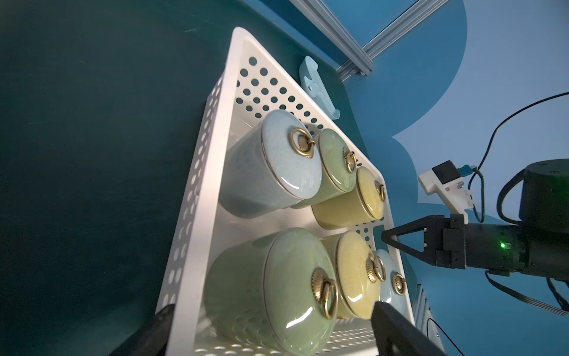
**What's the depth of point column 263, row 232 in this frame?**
Approx. 0.233 m

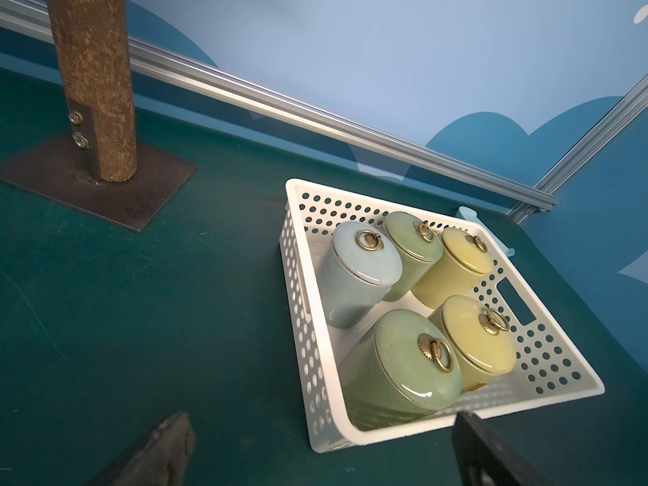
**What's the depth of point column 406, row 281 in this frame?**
Approx. 0.321 m

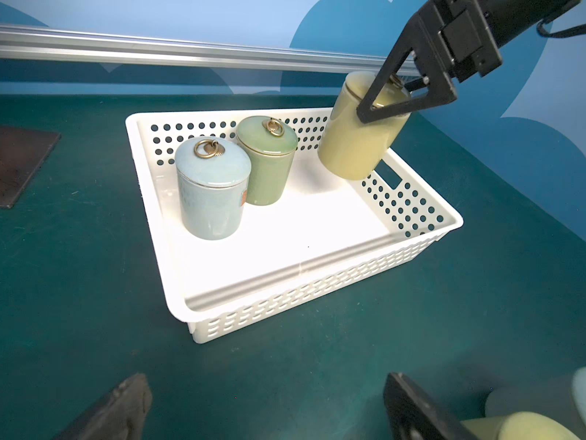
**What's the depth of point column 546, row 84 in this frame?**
Approx. 0.569 m

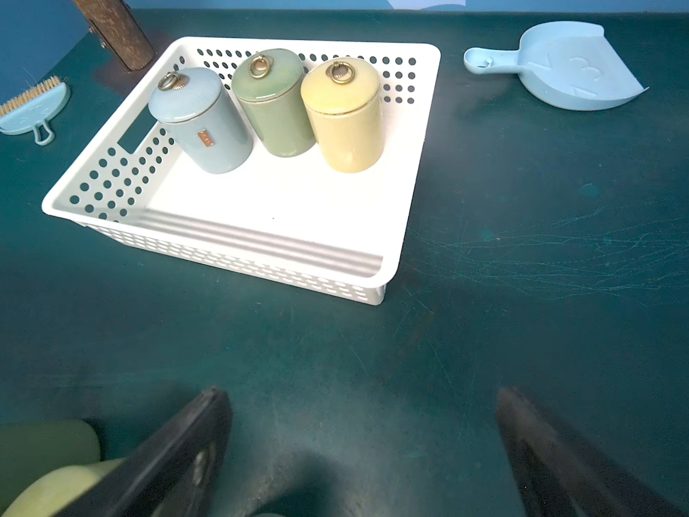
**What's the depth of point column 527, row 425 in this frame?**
Approx. 0.080 m

